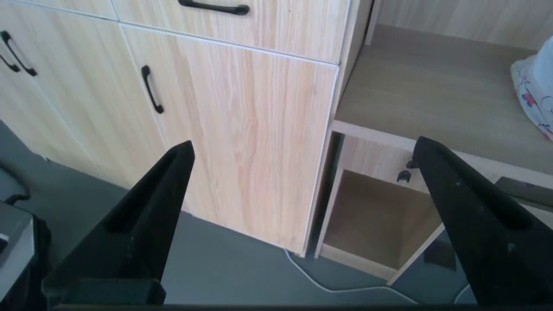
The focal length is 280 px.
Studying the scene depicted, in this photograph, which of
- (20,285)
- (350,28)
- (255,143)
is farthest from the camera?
(20,285)

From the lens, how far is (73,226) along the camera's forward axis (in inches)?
51.08

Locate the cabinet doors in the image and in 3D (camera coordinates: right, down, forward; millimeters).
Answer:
(251, 130), at (-56, -79, 659)

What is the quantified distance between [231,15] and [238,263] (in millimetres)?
887

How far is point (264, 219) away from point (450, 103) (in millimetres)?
622

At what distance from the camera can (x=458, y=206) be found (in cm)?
9.6

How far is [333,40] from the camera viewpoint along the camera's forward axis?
1.454 ft

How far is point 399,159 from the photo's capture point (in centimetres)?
56.9

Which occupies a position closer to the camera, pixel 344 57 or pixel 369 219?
pixel 344 57

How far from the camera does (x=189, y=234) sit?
3.821 ft

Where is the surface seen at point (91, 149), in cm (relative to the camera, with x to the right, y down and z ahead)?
(-71.9, -6.0, 110.5)

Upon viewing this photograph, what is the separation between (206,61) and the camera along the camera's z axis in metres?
0.564

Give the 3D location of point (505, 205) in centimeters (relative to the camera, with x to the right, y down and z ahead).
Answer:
(6.9, 1.2, 8.4)

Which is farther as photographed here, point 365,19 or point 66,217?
point 66,217

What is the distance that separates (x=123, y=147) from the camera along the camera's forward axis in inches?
38.57

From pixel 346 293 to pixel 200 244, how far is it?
1.922 ft

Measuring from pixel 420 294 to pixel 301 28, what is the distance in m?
1.012

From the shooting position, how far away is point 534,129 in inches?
21.28
